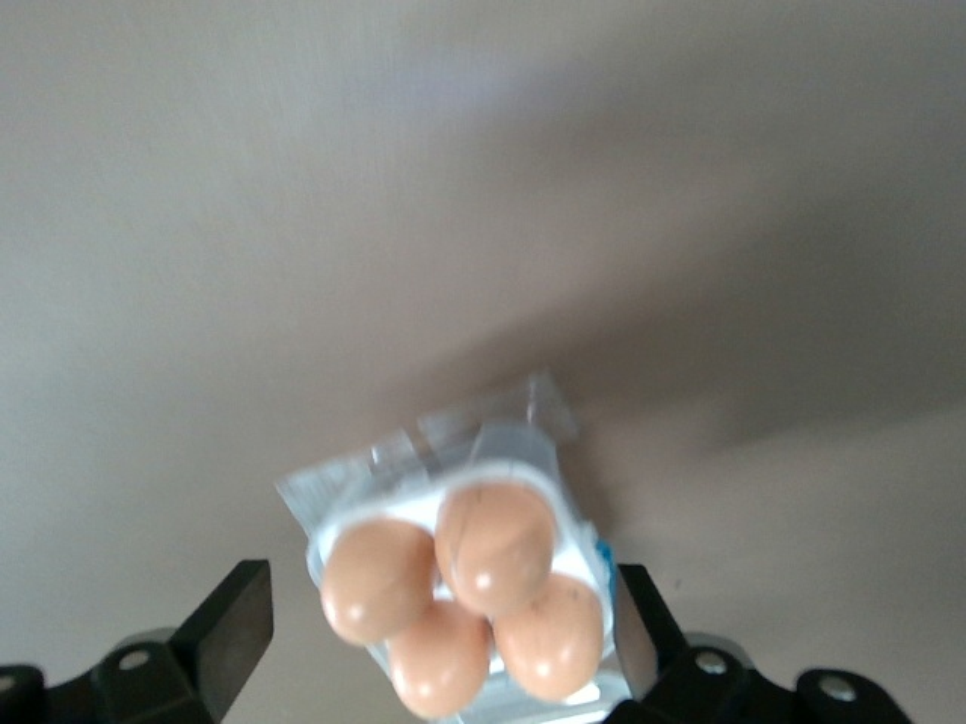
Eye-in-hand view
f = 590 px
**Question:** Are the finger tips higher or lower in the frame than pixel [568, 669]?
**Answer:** higher

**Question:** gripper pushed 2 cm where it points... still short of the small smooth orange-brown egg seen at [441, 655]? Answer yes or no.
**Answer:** yes

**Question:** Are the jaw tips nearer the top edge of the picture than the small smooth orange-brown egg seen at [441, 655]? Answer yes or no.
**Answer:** yes

